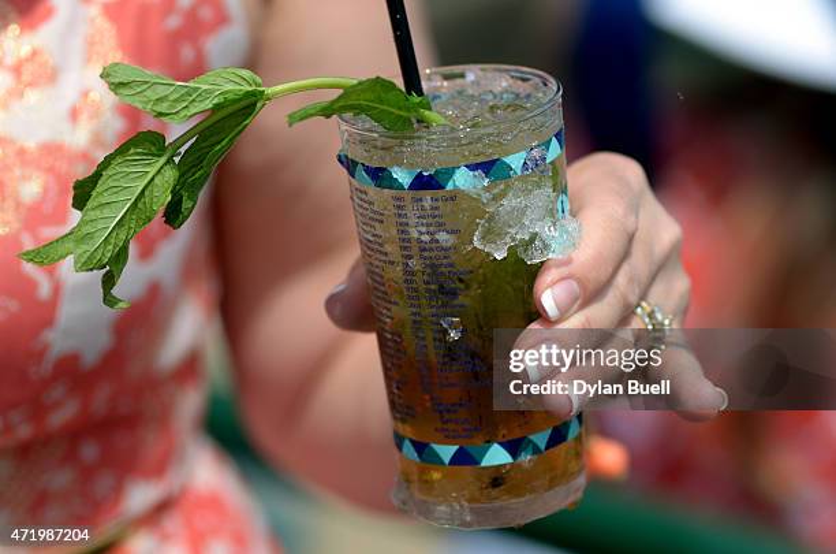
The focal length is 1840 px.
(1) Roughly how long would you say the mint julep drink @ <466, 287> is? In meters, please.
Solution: 0.136m
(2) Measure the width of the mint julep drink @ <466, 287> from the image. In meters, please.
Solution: 0.062m
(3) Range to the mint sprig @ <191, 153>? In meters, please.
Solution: 0.524m
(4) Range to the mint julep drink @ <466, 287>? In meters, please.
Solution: 0.544m
